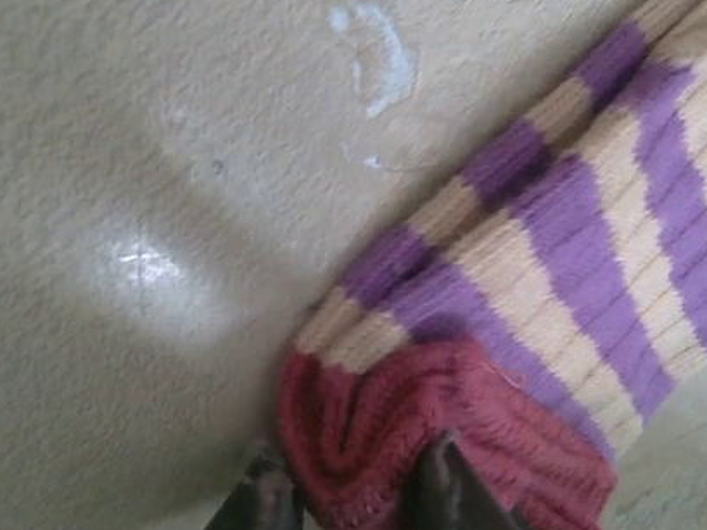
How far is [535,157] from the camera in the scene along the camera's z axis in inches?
3.71

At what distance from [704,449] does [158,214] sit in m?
0.19

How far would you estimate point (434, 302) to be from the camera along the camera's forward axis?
0.293 ft

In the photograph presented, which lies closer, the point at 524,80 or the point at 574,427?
the point at 524,80

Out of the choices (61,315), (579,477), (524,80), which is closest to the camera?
(61,315)

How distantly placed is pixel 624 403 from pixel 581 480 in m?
0.02

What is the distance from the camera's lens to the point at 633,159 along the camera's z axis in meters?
0.10

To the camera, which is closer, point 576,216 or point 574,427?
point 576,216

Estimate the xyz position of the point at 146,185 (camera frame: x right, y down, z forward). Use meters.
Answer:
(-0.021, -0.008, 0.069)

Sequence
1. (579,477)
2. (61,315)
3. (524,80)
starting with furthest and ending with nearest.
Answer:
1. (579,477)
2. (524,80)
3. (61,315)

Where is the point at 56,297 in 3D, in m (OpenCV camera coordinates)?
(-0.031, 0.003, 0.069)

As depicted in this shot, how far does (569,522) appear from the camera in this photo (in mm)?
122

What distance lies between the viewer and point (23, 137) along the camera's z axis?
0.06 metres

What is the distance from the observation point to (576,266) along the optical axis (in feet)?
0.33

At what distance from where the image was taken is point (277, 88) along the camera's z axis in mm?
72

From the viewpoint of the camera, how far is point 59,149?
6.2 cm

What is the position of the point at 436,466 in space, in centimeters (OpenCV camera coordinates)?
(0.9, 2.3, 7.7)

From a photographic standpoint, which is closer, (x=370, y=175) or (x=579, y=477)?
(x=370, y=175)

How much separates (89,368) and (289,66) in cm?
4.0

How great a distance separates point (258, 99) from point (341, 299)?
0.03m

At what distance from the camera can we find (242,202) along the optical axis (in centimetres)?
7.6

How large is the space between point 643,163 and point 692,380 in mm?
98
